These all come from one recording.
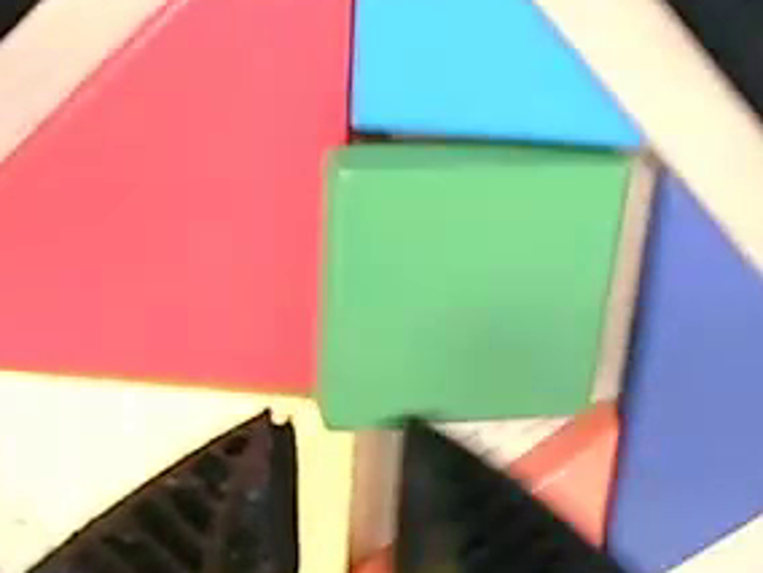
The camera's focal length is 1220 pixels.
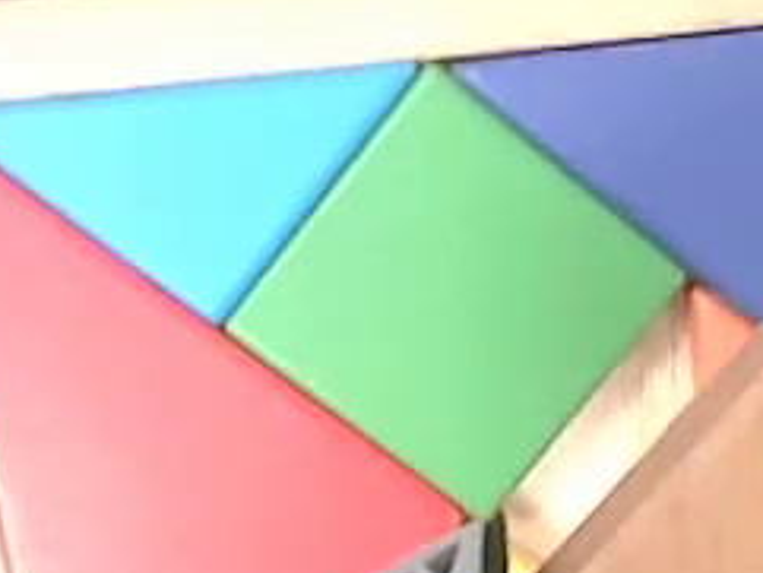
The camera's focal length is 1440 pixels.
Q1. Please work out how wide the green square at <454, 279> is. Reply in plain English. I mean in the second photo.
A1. 1.4 inches or so.

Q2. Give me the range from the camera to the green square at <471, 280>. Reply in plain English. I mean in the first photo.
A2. 5.9 inches.

